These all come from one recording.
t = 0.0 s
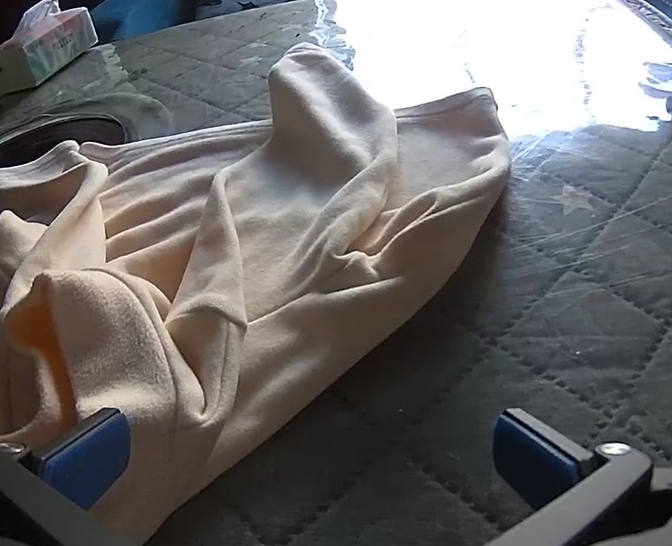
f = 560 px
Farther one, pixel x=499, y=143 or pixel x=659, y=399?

pixel x=499, y=143

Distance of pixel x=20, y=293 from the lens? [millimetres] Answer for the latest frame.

187 mm

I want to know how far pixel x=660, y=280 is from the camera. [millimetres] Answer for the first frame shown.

209 mm

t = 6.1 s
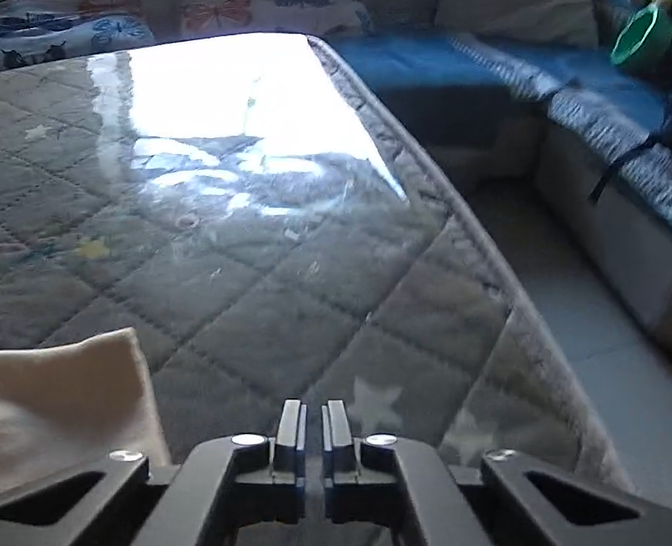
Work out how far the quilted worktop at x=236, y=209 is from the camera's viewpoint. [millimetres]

284 mm

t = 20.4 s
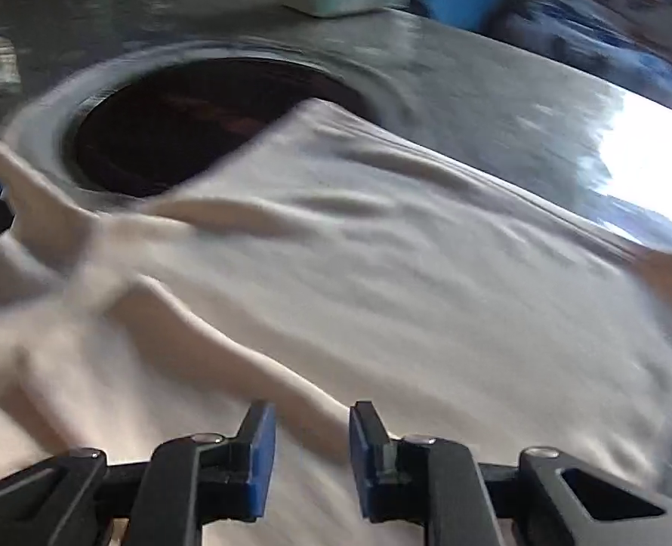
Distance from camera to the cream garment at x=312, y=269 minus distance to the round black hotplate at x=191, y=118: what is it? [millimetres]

-123 mm

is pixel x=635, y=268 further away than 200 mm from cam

yes

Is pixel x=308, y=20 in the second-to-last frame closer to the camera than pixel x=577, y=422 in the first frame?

no

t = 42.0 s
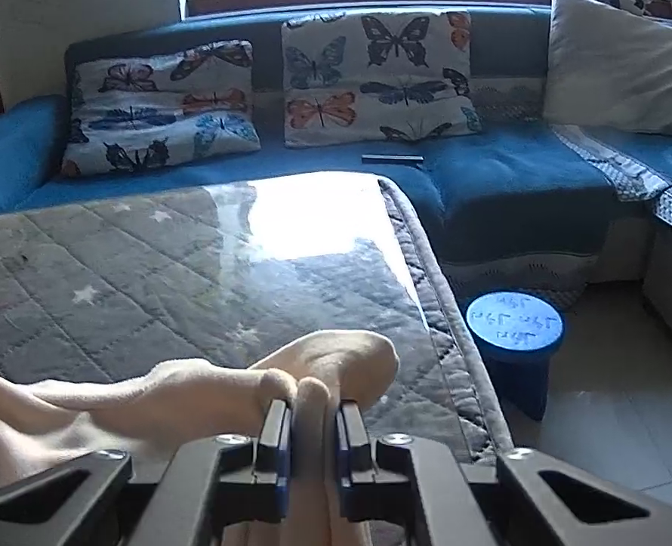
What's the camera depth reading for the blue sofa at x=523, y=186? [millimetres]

1279 mm

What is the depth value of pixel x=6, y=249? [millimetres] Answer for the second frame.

252 mm

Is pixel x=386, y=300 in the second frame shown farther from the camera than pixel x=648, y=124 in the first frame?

no

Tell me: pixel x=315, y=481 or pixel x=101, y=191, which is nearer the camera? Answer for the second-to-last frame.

pixel x=315, y=481

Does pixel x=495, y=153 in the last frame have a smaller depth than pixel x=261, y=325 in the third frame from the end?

no

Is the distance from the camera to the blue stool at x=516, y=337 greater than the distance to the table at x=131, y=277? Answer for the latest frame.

yes

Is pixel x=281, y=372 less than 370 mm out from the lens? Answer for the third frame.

yes

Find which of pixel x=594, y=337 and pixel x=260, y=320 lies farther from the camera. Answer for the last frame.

pixel x=594, y=337

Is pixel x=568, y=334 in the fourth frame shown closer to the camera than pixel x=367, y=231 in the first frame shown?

no

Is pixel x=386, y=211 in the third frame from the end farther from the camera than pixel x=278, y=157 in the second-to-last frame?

no

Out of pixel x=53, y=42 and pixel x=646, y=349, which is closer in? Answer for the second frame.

pixel x=646, y=349

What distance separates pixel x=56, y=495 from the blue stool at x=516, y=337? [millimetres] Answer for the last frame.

1029 mm

